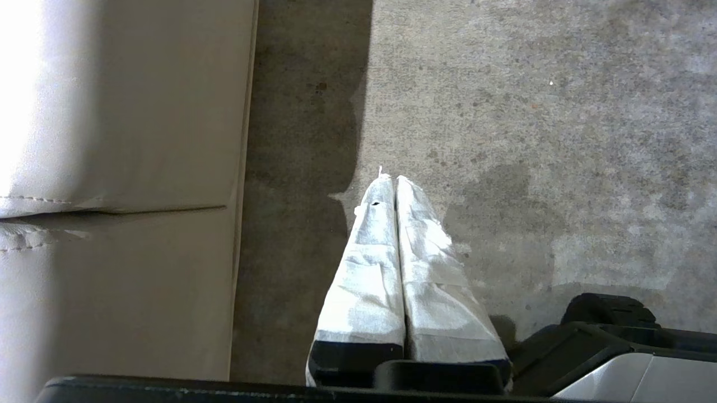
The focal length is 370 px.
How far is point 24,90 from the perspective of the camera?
0.155 m

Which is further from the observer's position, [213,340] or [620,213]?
[620,213]

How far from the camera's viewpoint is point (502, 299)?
1.855 feet

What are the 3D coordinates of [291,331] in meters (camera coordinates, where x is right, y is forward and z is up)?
(-0.104, 0.574, -0.195)

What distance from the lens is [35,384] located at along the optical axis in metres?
0.164

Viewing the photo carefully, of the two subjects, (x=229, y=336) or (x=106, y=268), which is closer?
(x=106, y=268)

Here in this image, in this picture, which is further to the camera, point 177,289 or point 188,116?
point 177,289

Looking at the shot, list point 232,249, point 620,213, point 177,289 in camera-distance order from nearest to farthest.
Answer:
point 177,289
point 232,249
point 620,213

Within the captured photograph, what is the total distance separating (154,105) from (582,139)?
1.890ft

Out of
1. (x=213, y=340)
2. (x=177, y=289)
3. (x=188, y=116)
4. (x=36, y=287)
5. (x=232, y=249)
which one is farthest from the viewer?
(x=232, y=249)

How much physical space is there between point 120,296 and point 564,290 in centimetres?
58.2

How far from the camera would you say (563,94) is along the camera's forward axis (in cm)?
55.2

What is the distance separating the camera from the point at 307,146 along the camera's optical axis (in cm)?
56.7

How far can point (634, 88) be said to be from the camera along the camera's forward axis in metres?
0.547

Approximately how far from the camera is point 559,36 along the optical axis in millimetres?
550

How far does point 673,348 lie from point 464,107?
15.17 inches

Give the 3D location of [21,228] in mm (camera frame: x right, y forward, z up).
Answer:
(-152, 164, -9)

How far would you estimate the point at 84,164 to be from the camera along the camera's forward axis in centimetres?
17.2

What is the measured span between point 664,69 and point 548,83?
17.2 centimetres

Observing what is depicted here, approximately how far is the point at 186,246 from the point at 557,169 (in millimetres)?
523

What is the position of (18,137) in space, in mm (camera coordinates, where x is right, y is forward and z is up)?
(-145, 156, 30)

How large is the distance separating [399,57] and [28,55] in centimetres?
48.5

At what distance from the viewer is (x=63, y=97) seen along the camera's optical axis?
16.1 cm
